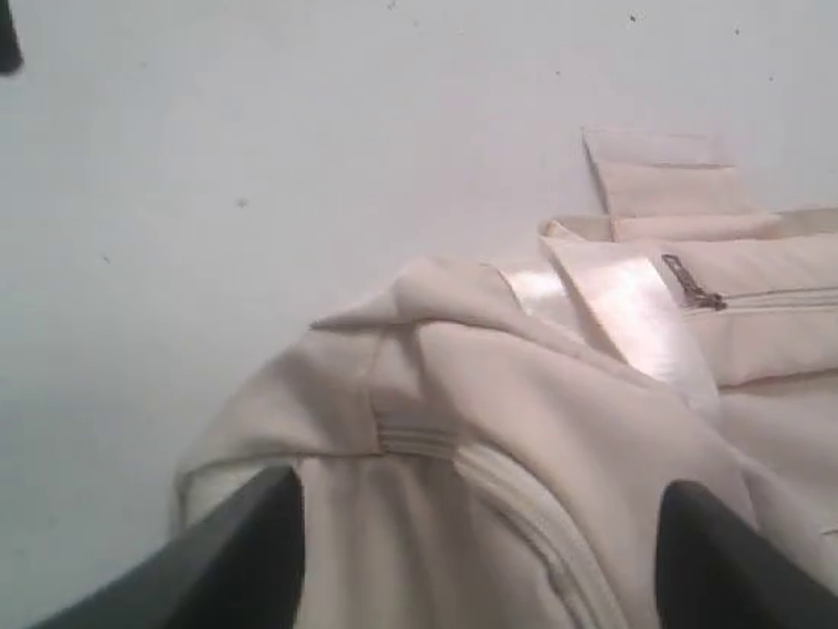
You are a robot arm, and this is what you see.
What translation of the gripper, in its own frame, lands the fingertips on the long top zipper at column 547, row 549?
14 mm right, then 29 mm down, then 34 mm forward.
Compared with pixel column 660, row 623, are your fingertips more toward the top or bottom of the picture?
Top.
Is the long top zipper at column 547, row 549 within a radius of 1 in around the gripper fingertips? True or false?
False
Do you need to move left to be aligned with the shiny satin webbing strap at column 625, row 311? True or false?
False
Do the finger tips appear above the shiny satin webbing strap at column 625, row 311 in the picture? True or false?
False.
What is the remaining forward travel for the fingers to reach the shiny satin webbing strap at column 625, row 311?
Roughly 148 mm.
